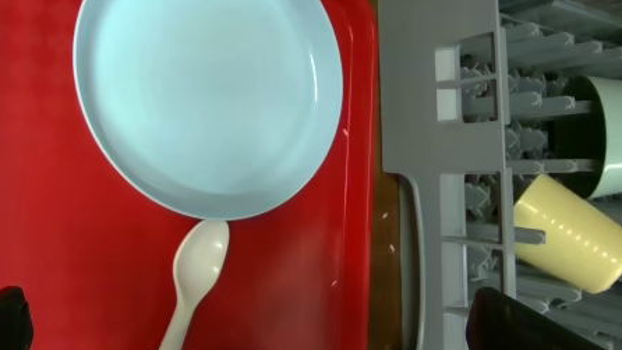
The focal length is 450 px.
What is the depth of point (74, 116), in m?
0.25
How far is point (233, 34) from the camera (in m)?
0.30
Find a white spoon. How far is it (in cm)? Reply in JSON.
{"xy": [194, 268], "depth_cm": 27.7}
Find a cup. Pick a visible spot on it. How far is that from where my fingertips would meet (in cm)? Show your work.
Where the fingertips would meet: pixel (248, 310), depth ≈ 9.5 cm
Cup: pixel (612, 135), depth ≈ 36.6 cm
Forward = object depth - fingertip depth = 36.6 - 9.5 = 27.1 cm
Right of the fingertips ≈ 29.6 cm
Down from the fingertips ≈ -4.6 cm
Total distance = sqrt(forward^2 + right^2 + down^2) = sqrt(27.1^2 + 29.6^2 + (-4.6)^2) = 40.4 cm
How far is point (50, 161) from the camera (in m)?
0.25
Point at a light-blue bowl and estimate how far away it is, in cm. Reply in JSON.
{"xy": [207, 66], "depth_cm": 29.5}
